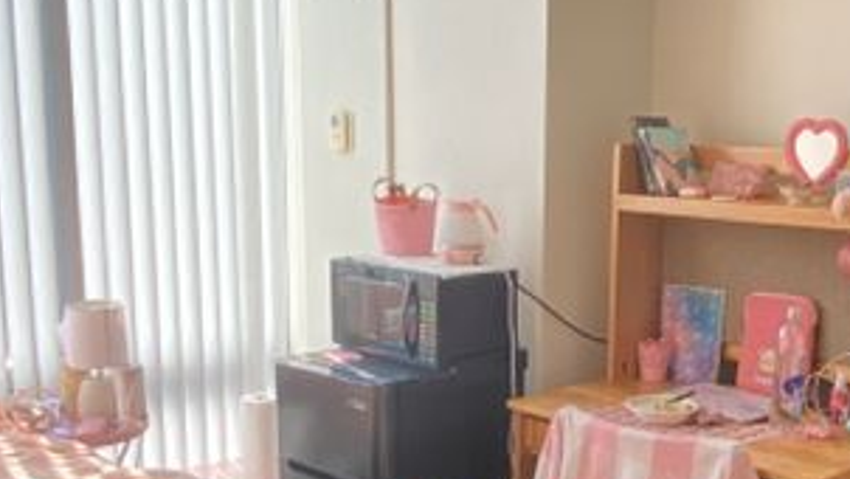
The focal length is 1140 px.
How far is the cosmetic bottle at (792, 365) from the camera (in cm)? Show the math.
Edges: (800, 299), (787, 418)
True size ≈ 28.6 cm
Apparent size = √((800 − 787)² + (418 − 299)²) = 120 px
Depth = focal length × true size ÷ apparent size = 1140 × 28.6 ÷ 120 = 271.7 cm
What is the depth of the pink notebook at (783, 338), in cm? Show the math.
Edges: (772, 291), (772, 398)
True size ≈ 26.4 cm
Apparent size = 398 − 291 = 107 px
Depth = focal length × true size ÷ apparent size = 1140 × 26.4 ÷ 107 = 281.3 cm
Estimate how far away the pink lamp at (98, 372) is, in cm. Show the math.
Edges: (102, 298), (101, 446)
True size ≈ 40.4 cm
Apparent size = √((102 − 101)² + (446 − 298)²) = 148 px
Depth = focal length × true size ÷ apparent size = 1140 × 40.4 ÷ 148 = 311.2 cm
